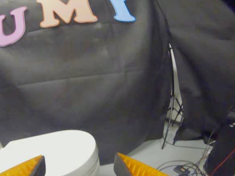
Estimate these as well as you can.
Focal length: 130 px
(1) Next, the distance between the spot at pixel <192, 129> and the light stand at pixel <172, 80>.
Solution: 20.3 inches
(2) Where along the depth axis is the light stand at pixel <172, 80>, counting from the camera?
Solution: 39.4 inches
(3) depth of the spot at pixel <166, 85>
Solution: 37.8 inches
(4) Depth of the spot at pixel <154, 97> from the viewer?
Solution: 36.2 inches
